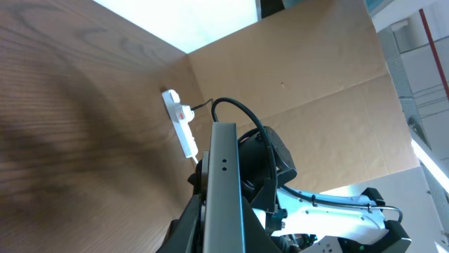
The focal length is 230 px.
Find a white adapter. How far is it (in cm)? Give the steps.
Location: (181, 114)
Endpoints: (172, 89), (196, 152)
Apparent size = sqrt((196 - 172)^2 + (152 - 89)^2) = 67 px
True size: about 20.9 cm
Distance from the camera = focal length * true size / apparent size = 230 * 20.9 / 67 = 71.7 cm
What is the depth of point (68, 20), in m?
0.404
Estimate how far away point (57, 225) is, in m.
0.268
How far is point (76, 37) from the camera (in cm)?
40.9
